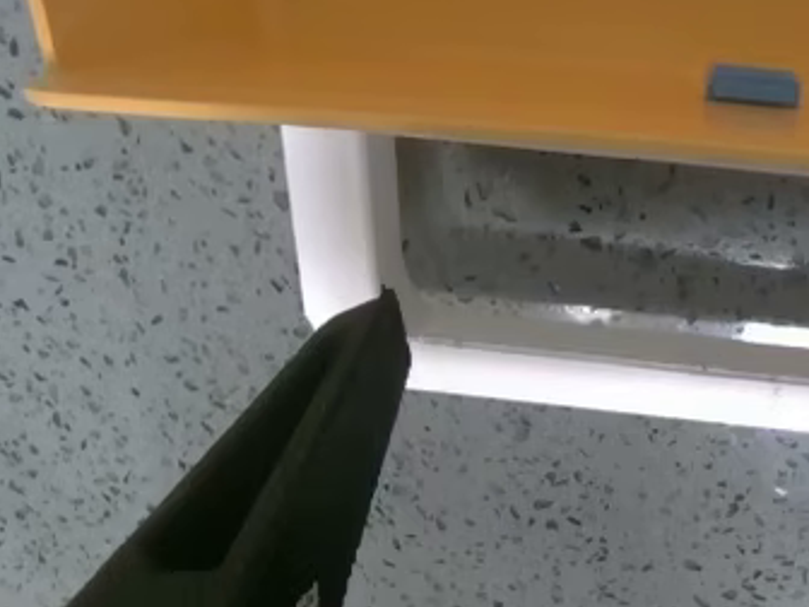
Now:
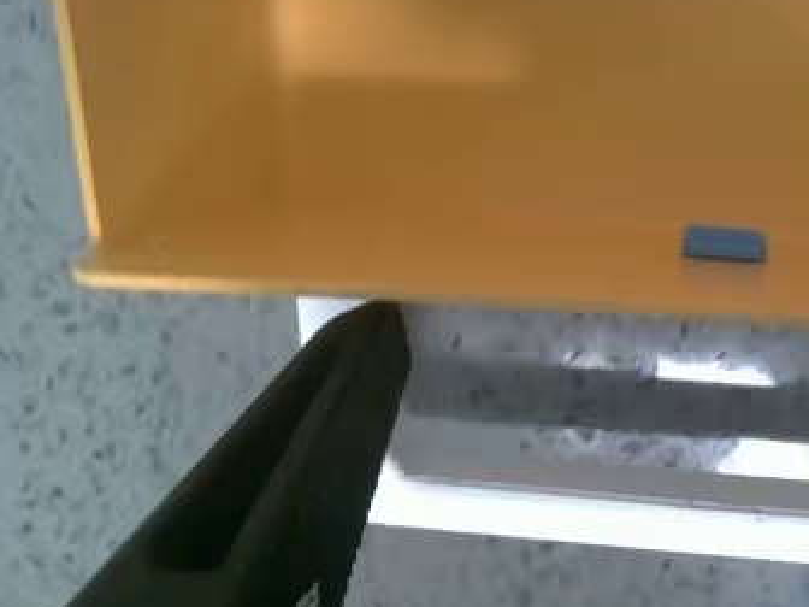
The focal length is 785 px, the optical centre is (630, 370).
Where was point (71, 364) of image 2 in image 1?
[21, 161]
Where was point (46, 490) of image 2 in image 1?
[9, 305]
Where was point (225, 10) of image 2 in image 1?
out of view
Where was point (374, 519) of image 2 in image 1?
hidden
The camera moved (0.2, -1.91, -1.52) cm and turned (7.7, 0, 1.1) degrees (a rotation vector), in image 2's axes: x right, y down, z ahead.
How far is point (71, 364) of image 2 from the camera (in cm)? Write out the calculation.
In image 1: (21, 161)
Lens distortion: too large to triangulate
Depth ≈ 19.3 cm
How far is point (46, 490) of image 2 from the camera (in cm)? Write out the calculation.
In image 1: (9, 305)
Lens distortion: too large to triangulate
Depth ≈ 20.5 cm
